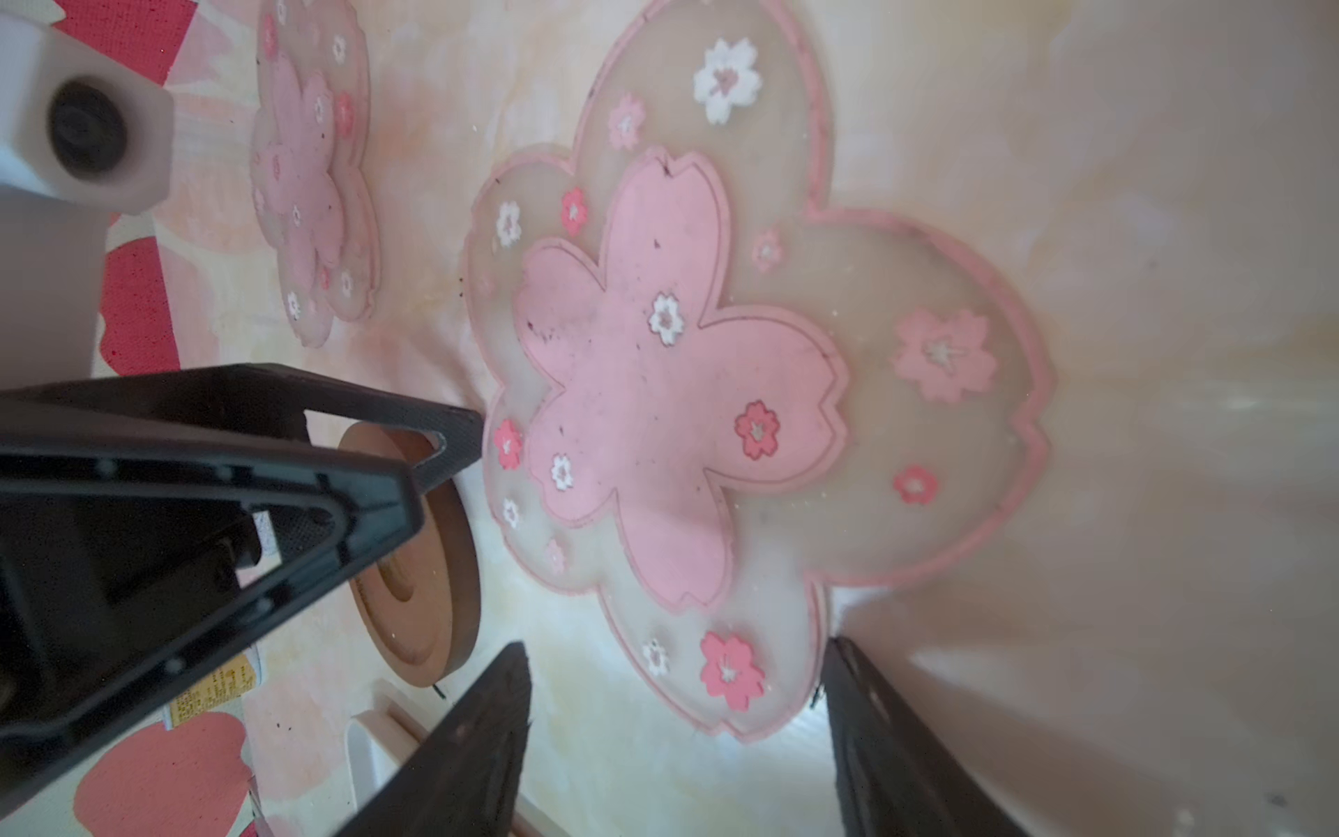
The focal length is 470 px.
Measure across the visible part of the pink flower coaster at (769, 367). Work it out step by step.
Physical span ~ 13.6 cm
Opposite edges: (529, 152), (923, 579)
Span in the image = sqrt((923 - 529)**2 + (579 - 152)**2) = 581 px
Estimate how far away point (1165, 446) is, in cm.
6.4
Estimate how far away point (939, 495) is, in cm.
8.1
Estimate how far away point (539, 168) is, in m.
0.130
